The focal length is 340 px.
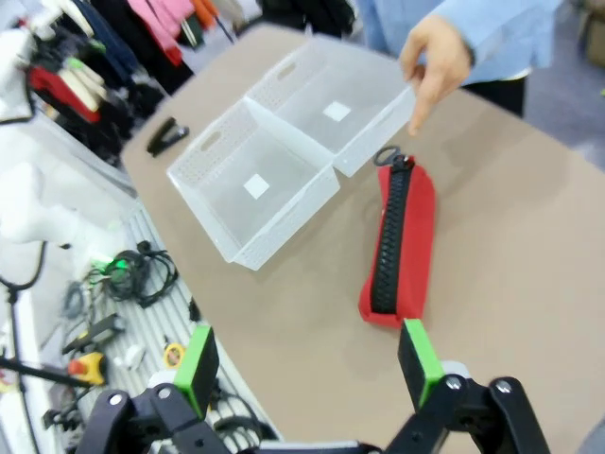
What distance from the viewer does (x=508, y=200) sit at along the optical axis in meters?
0.424

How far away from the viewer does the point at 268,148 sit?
65.3 cm

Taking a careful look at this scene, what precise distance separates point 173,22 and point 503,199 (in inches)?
72.03

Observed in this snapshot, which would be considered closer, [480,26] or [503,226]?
[480,26]

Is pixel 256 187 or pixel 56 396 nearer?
pixel 256 187

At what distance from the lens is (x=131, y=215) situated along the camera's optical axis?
99.6cm

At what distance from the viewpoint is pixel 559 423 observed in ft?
0.915

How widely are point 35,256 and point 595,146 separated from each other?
3.026m

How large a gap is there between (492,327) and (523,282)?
0.072 m

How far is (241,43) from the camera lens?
0.923m

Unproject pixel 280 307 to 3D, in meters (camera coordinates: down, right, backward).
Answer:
(0.110, -0.034, -0.500)

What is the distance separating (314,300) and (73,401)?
0.757 metres

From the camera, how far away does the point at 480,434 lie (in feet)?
0.282

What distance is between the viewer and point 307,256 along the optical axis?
1.702ft

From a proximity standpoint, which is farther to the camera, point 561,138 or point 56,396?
point 561,138

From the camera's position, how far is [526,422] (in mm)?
71

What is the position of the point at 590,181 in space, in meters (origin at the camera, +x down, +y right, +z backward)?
(-0.077, 0.422, -0.375)

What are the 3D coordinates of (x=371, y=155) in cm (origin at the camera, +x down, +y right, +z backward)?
(-12.8, 11.3, -54.9)

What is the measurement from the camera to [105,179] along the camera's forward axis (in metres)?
1.995

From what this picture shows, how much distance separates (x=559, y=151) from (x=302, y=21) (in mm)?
1974

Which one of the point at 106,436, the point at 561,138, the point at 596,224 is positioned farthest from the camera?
the point at 561,138

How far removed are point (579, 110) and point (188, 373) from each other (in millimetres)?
2001

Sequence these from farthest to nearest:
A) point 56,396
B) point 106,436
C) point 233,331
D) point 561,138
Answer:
point 561,138 → point 56,396 → point 233,331 → point 106,436
